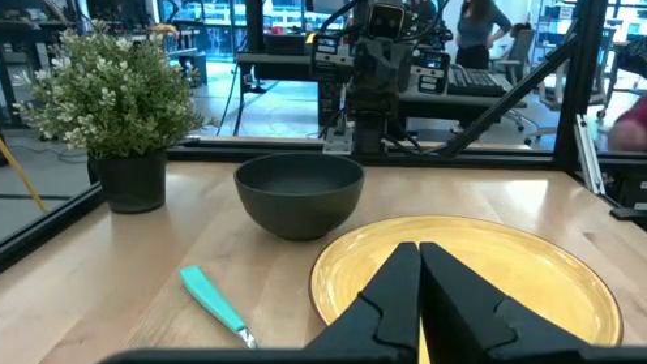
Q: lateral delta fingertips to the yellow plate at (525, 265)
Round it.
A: I'd say 14 cm to the right.
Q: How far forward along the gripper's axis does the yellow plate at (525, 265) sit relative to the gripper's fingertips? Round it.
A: Still 29 cm.
